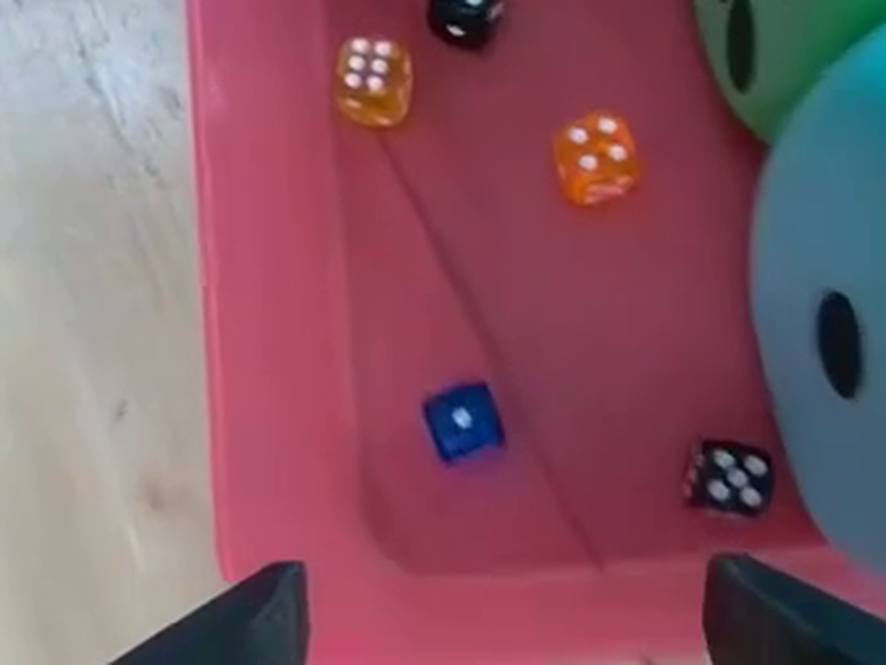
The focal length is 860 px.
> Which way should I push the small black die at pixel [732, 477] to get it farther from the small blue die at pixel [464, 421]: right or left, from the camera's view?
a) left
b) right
b
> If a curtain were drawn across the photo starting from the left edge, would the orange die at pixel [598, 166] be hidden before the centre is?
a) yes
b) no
b
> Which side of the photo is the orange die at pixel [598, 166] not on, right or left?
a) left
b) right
a
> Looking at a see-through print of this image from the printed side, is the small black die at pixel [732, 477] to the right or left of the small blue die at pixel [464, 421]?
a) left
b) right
b
